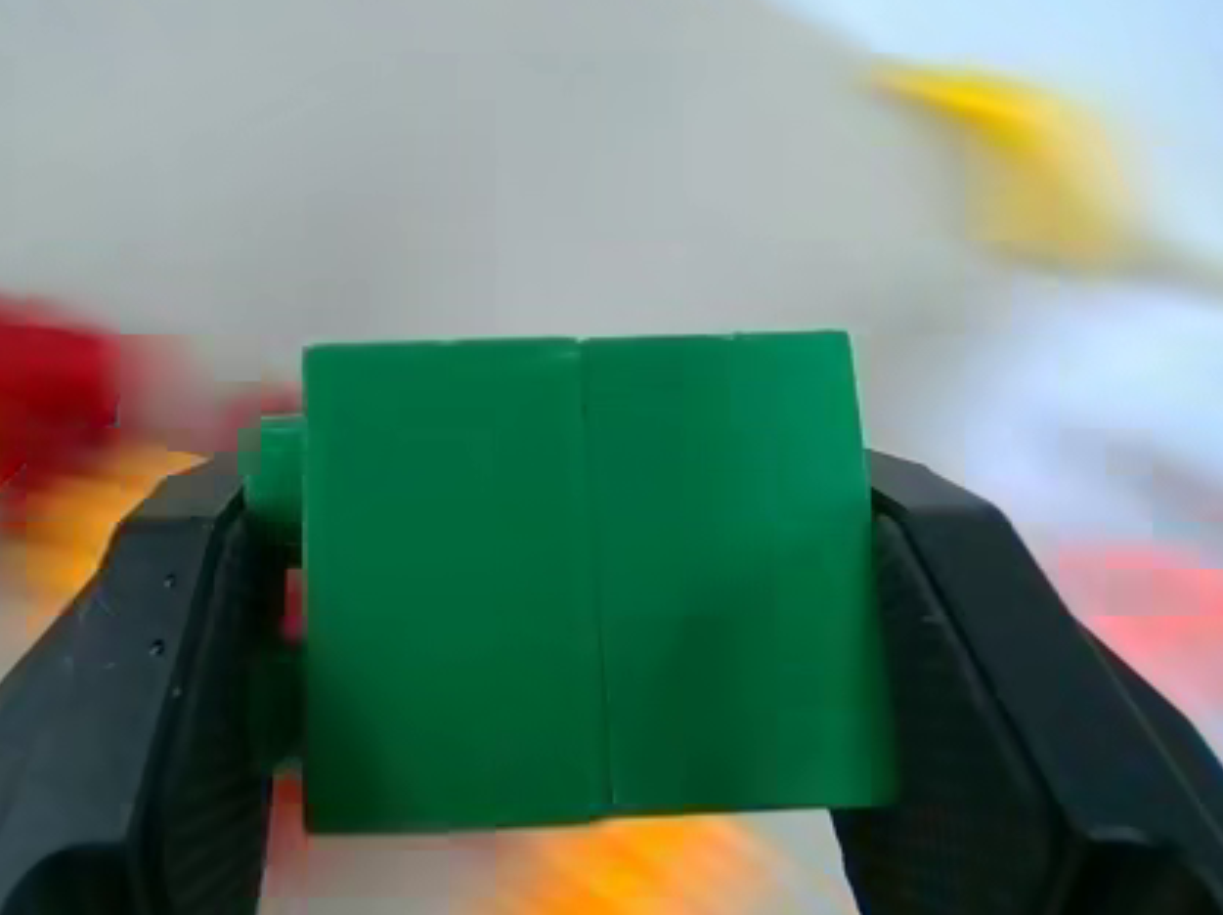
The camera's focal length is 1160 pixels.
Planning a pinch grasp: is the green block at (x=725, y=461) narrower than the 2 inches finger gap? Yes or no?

Yes

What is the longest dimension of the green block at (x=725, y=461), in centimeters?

Around 3.3 centimeters

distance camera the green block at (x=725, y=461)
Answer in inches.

Around 3.3 inches

